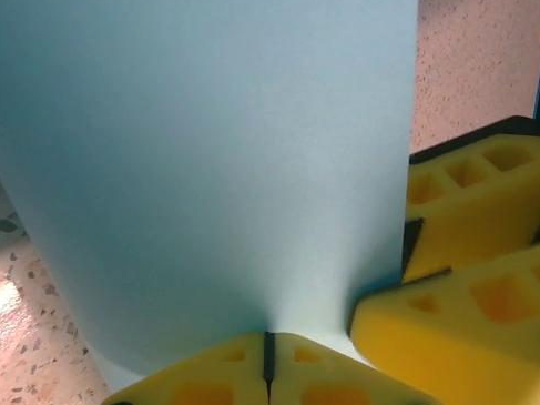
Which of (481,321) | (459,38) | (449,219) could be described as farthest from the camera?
(459,38)

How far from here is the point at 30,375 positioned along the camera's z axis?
0.11 m

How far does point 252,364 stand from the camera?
75 millimetres

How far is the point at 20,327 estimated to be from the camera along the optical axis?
0.11m

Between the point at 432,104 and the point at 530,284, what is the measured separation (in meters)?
0.22

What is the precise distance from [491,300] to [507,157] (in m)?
0.04

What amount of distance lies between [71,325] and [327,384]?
0.08 meters

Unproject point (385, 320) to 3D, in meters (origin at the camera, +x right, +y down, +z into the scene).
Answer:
(0.024, 0.024, 0.090)

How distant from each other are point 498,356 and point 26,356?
110mm

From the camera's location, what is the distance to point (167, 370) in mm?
73

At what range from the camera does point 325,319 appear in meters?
0.09

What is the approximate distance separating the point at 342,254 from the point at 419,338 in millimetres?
23

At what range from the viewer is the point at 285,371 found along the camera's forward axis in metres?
0.07

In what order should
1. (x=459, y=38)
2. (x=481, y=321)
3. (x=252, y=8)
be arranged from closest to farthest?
(x=252, y=8) → (x=481, y=321) → (x=459, y=38)

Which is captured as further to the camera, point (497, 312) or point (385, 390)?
point (497, 312)

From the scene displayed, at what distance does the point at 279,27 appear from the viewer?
6.2cm

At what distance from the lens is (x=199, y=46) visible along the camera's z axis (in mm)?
62

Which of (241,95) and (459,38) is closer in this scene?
(241,95)

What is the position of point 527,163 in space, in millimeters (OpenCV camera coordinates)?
(65, -10, 109)

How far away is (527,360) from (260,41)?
0.07 metres

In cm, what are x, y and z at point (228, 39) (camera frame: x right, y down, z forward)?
(-0.6, -2.3, 6.2)

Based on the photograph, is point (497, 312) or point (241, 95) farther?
point (497, 312)

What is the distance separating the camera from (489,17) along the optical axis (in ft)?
1.08
